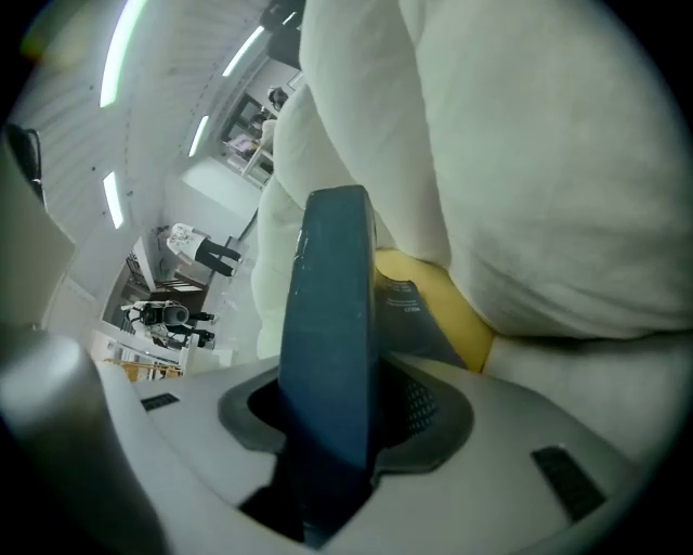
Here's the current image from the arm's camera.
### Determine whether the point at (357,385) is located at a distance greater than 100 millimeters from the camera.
No.

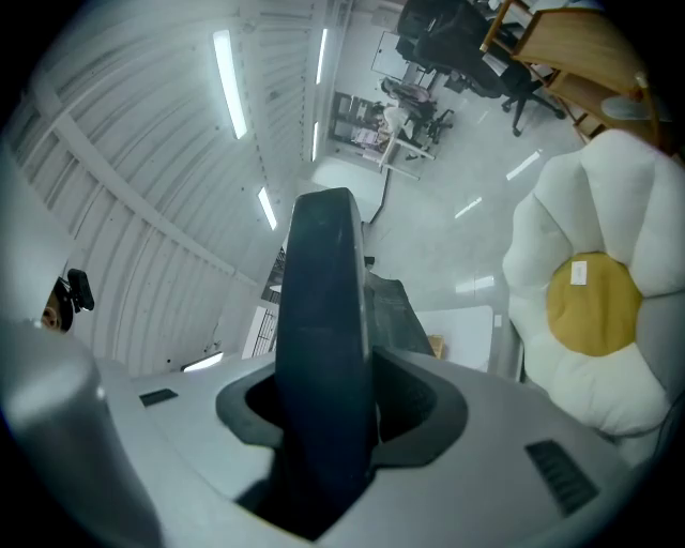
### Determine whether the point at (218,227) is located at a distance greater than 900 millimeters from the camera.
Yes.

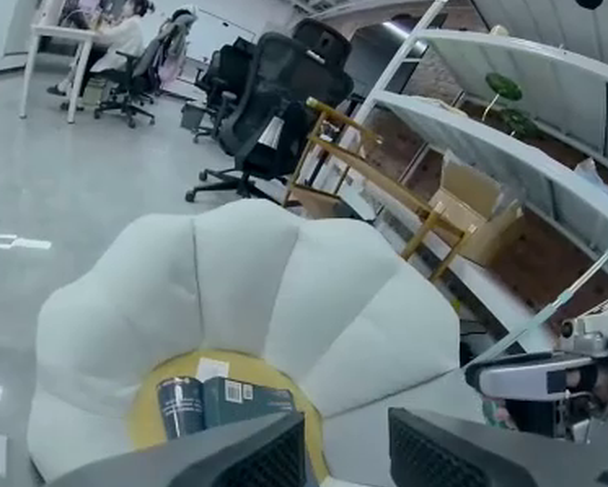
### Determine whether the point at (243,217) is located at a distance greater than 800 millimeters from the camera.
No.

